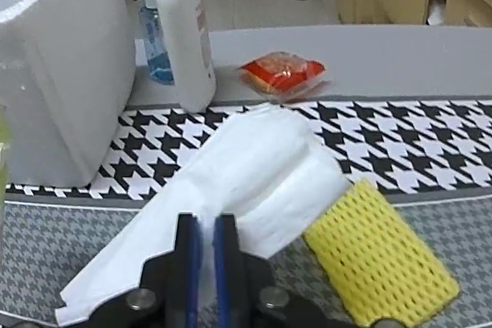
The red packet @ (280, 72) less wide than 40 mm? no
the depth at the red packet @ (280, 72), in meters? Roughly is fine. 0.36 m
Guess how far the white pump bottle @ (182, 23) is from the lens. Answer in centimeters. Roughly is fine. 31 cm
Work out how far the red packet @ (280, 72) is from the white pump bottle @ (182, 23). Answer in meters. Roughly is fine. 0.11 m
